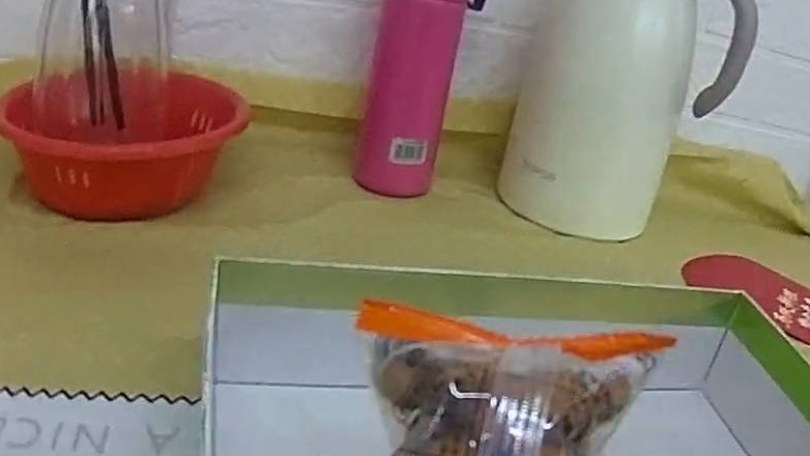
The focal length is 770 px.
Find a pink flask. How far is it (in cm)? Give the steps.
Position in the image: (415, 67)
Opposite edges: (371, 57), (452, 77)
Size in the image = √((452 − 371)² + (77 − 57)²) = 83 px
Real size ≈ 6.4 cm
Distance = focal length × real size ÷ size in the image = 770 × 6.4 ÷ 83 = 59.4 cm
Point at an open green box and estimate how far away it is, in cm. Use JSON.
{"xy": [769, 333], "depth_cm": 38.9}
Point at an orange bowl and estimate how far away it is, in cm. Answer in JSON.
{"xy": [120, 157], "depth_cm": 41.5}
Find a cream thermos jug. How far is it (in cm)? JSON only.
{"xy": [618, 73], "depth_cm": 55.7}
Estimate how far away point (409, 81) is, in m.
0.560
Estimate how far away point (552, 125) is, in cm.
58.9
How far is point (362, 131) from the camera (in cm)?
58.9
